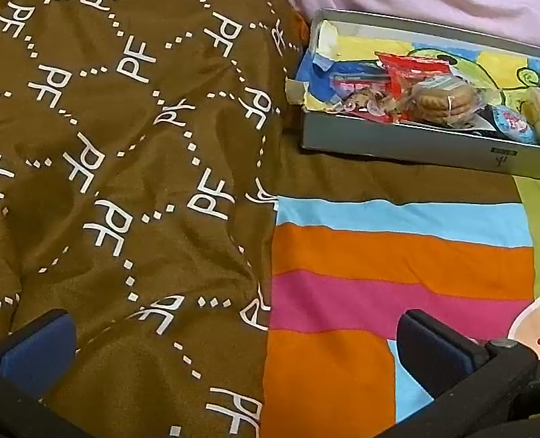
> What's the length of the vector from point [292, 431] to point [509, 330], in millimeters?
171 millimeters
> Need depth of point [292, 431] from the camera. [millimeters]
223 millimeters
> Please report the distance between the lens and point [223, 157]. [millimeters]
316 millimeters
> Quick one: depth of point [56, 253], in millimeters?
254 millimeters
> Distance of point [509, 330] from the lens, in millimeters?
302 millimeters
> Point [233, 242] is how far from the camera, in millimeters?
288 millimeters
